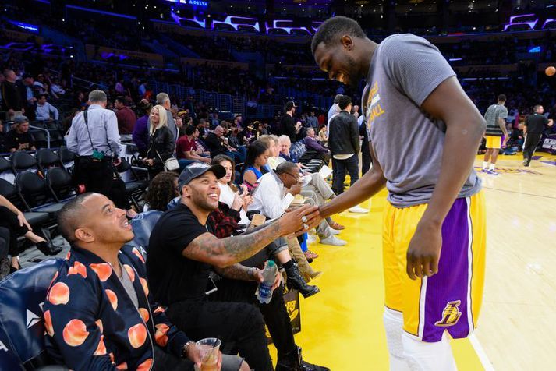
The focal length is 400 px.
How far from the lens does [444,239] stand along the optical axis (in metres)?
1.30

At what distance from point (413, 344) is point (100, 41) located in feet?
75.4

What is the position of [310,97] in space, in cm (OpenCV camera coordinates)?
(206, -553, 2547)

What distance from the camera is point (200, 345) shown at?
1.72 meters

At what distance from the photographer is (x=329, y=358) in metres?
2.65

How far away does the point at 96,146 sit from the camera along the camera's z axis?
475 cm

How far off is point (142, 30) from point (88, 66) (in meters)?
12.7

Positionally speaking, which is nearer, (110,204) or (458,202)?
(458,202)

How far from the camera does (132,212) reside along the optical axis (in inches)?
205

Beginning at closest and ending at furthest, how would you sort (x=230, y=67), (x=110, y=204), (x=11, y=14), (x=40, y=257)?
1. (x=110, y=204)
2. (x=40, y=257)
3. (x=11, y=14)
4. (x=230, y=67)

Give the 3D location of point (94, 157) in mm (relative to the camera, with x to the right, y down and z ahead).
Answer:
(-2138, -323, 4715)

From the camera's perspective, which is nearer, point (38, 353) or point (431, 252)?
point (431, 252)

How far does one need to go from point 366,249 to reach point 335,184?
7.02ft

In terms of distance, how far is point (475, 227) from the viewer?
1.34 metres

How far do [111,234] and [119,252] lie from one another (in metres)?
0.22

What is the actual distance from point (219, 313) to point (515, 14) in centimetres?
3695

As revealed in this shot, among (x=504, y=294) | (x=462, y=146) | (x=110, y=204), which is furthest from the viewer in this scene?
(x=504, y=294)

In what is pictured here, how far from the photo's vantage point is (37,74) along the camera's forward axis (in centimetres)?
1152

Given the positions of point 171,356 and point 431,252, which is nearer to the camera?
point 431,252

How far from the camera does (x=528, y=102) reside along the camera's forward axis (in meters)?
22.8

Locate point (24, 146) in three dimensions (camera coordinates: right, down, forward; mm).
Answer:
(-3834, -584, 6113)

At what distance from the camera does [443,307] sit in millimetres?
1335

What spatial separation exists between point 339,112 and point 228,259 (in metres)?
5.18
